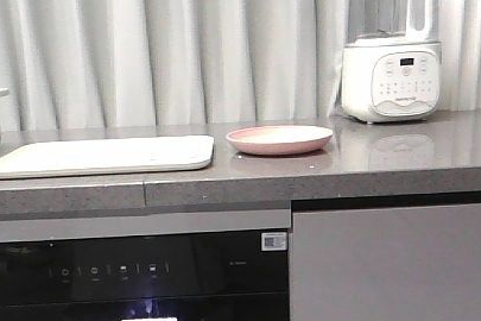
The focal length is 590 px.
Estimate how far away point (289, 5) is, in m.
1.420
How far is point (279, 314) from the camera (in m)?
0.999
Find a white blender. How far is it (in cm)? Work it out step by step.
Pixel: (393, 51)
Edges: (345, 51), (440, 51)
Size in pixels = 440 - 345 = 95 px
Real size ≈ 20.3 cm
Distance = focal length × real size / size in pixels = 590 × 20.3 / 95 = 126.1 cm
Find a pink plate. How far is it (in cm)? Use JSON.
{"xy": [301, 144], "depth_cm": 101.5}
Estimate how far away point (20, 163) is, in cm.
102.3
